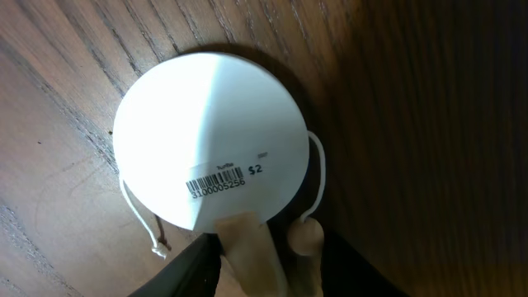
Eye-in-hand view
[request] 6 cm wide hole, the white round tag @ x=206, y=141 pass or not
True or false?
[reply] True
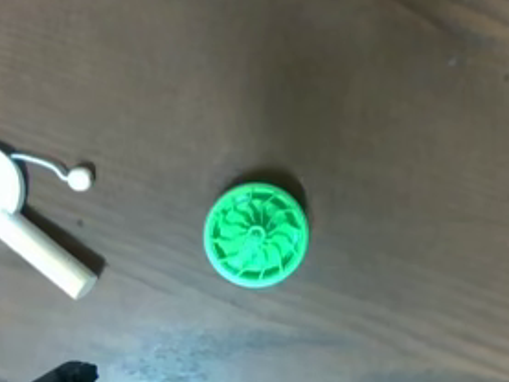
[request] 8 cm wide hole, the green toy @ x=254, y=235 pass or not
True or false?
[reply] True
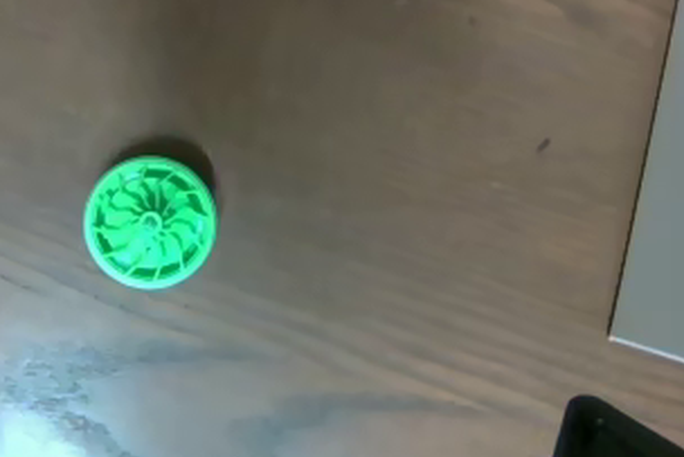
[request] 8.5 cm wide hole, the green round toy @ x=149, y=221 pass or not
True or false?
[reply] True
